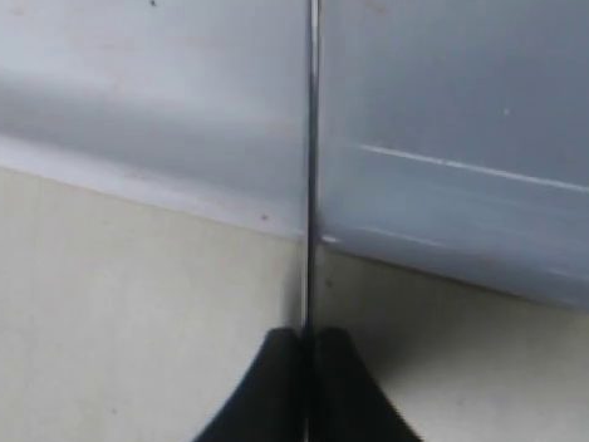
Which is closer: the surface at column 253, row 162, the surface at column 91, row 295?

Should be the surface at column 253, row 162.

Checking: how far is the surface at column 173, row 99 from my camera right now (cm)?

Roughly 12 cm from the viewpoint.

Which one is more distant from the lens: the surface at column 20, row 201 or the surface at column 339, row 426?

The more distant is the surface at column 20, row 201.

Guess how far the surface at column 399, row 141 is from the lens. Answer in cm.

Approximately 11 cm.

